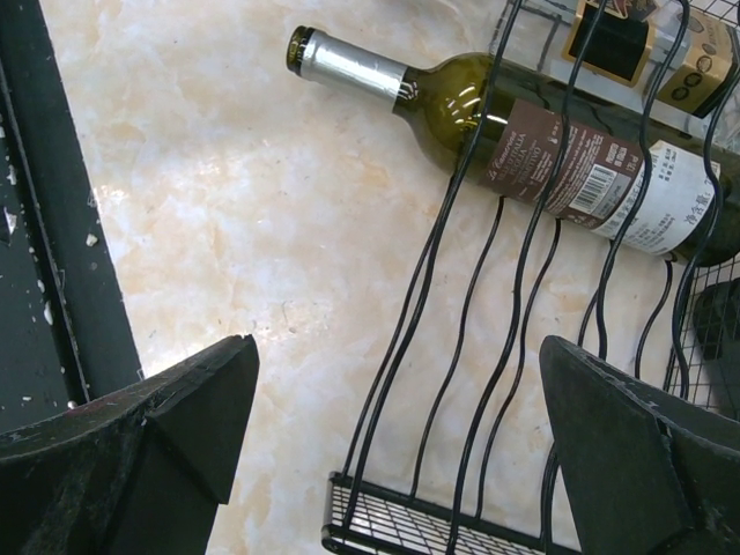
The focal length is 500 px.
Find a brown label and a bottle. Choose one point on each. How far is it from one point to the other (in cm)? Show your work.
Brown label: pixel (694, 83), depth ~ 30.4 cm
Bottle: pixel (436, 97), depth ~ 28.6 cm
Offset in the image plane ~ 16.0 cm
Depth offset = 30.4 - 28.6 = 1.8 cm
Straight-line distance = sqrt(offset in the image plane**2 + depth offset**2) = sqrt(16.0**2 + 1.8**2) = 16.1 cm
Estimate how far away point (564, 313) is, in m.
0.341
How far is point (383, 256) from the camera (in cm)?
33.4
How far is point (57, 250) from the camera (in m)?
0.313
